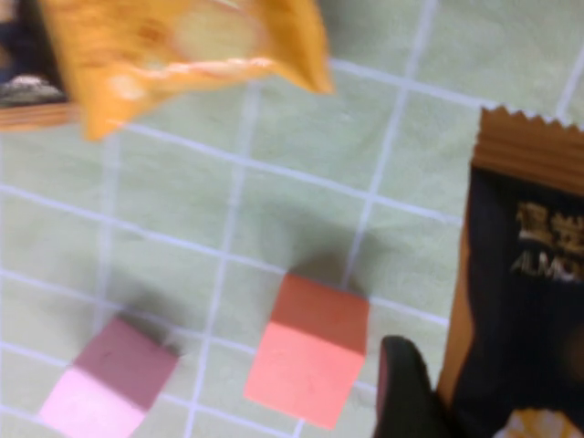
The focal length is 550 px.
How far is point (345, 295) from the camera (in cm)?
20.7
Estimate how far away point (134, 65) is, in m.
0.164
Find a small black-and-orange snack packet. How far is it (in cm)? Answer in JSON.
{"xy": [525, 292], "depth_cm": 8.4}
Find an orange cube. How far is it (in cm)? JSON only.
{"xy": [310, 349], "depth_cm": 18.1}
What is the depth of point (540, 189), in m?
0.093
